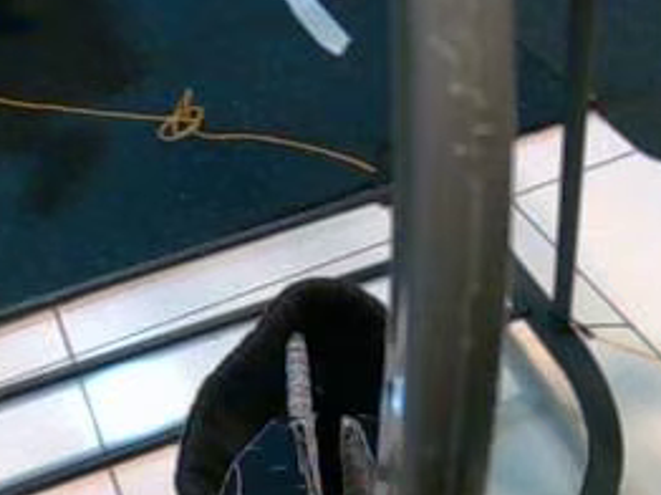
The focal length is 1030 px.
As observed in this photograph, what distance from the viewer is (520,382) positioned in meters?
1.045

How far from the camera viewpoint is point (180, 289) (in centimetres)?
115.8

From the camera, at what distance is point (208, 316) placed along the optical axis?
3.682 ft

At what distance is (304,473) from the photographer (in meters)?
0.086

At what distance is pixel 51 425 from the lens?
102.0 cm

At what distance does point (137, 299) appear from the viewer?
3.763 ft

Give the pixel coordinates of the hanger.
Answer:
(409, 220)

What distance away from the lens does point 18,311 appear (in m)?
1.127

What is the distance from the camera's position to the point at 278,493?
8.2cm
